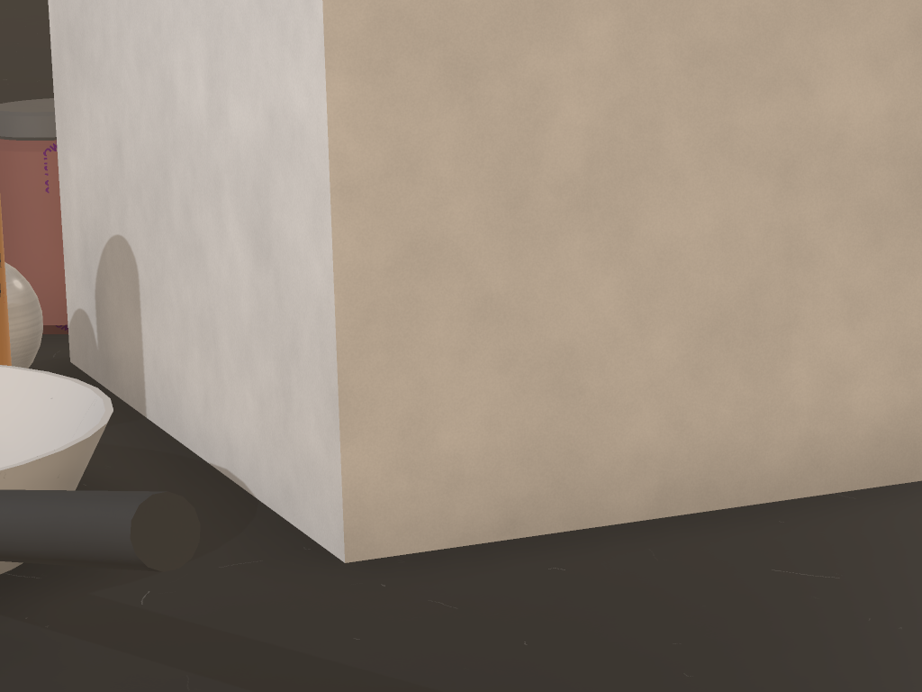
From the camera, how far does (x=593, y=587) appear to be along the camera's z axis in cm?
84.6

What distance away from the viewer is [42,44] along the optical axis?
3312 millimetres

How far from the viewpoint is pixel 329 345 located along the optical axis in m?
0.875

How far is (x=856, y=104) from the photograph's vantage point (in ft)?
3.058

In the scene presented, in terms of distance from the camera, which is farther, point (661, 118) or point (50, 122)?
point (50, 122)

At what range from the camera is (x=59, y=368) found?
4.039 ft

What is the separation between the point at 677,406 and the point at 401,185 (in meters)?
0.139

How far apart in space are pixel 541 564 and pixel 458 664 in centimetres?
11.0

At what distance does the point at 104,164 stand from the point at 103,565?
46.2cm

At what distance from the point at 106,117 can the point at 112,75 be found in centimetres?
2.4

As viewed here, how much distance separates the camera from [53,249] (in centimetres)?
130.4

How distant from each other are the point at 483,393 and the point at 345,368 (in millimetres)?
54

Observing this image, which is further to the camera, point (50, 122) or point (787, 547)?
point (50, 122)

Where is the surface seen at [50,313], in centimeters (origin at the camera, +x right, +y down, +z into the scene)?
(-21.4, -1.7, 131.1)

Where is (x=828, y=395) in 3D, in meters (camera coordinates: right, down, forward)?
(0.139, 0.019, 0.949)

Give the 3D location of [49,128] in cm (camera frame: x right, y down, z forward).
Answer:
(-21.2, -11.2, 129.5)

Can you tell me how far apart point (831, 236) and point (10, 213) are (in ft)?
1.726

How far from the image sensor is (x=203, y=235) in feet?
3.304

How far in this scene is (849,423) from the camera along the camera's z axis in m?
0.955

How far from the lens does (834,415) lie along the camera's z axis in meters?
0.952

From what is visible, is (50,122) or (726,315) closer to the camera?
(726,315)
